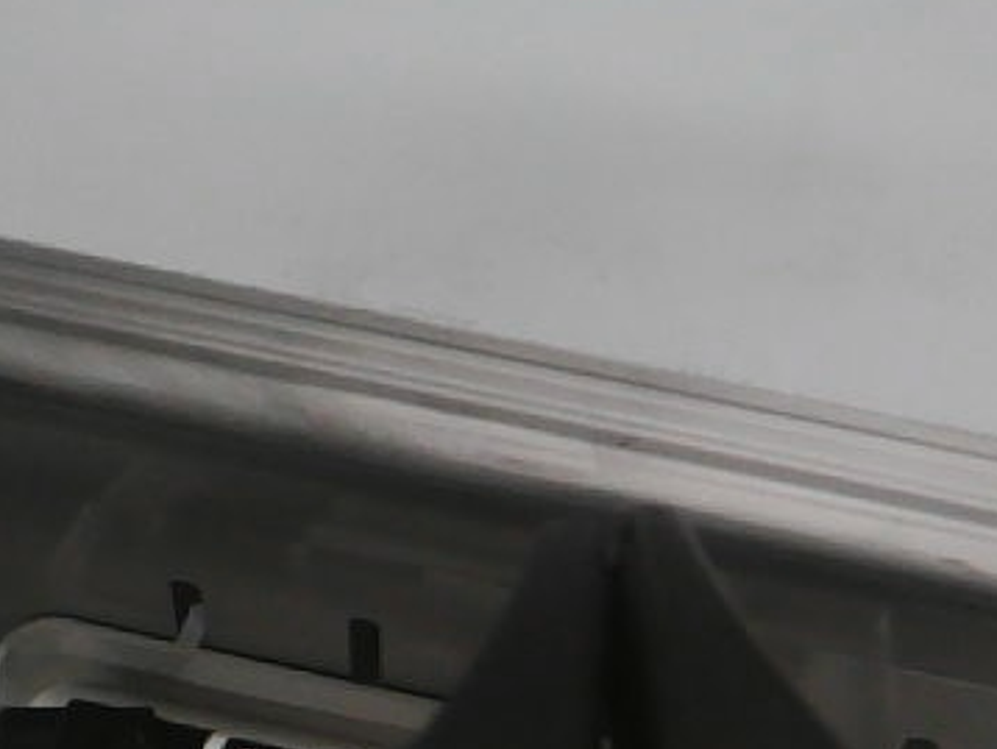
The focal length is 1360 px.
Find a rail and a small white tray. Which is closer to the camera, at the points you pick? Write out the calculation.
Rail: pixel (641, 402), depth ≈ 19.0 cm
Small white tray: pixel (59, 677), depth ≈ 30.6 cm
Comparison: 19.0 < 30.6
Closer: rail
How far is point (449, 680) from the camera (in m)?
0.284
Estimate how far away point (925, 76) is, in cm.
19.8
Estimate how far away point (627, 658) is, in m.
0.094
